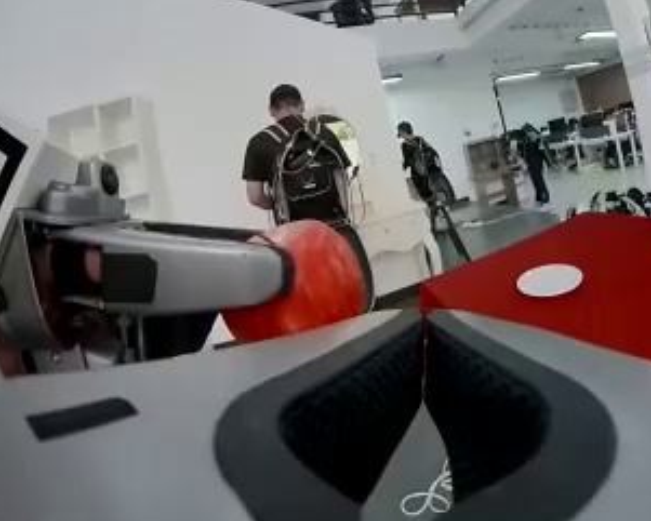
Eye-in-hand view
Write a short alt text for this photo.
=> Gripper view of a bright white workspace
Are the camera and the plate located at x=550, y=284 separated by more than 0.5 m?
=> yes
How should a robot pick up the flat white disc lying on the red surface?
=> Grip it gently by its edge and keep it level while lifting.
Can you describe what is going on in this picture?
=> A gripper is in the foreground, with a grey mechanical arm and a round red object beside it. Behind them is a bright, white-walled room where people in dark clothes are standing, at least one of them wearing a backpack. Desks and chairs can be seen further back on the right.
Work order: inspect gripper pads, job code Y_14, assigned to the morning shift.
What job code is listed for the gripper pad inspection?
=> Y_14
